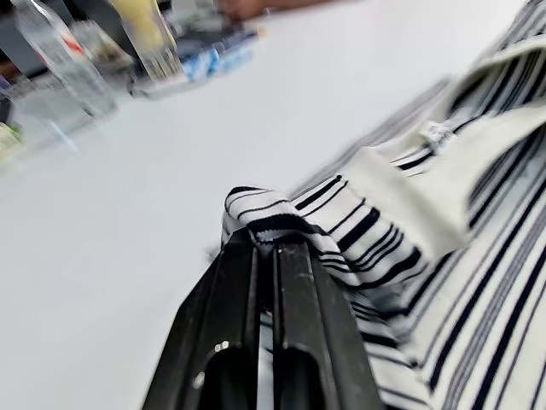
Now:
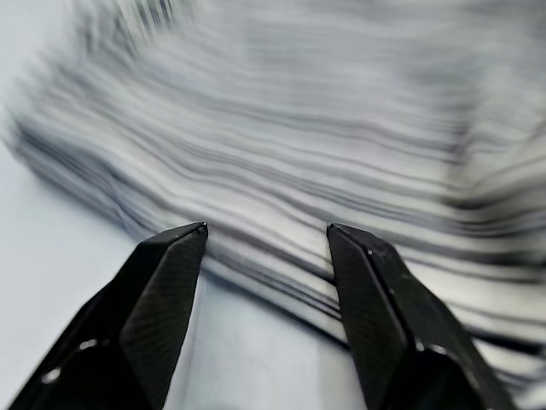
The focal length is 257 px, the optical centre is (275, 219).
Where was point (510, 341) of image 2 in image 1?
moved
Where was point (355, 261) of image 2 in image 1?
on the gripper
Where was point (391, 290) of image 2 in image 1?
on the gripper
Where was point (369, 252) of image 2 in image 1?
on the gripper
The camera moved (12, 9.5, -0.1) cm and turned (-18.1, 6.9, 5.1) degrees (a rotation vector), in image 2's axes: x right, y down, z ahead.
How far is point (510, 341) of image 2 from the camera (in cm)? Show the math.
In image 1: it moved, so can't triangulate
Estimated depth ≈ 7.2 cm
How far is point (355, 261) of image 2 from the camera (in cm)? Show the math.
In image 1: it moves with the camera, so can't triangulate
Estimated depth ≈ 7.1 cm
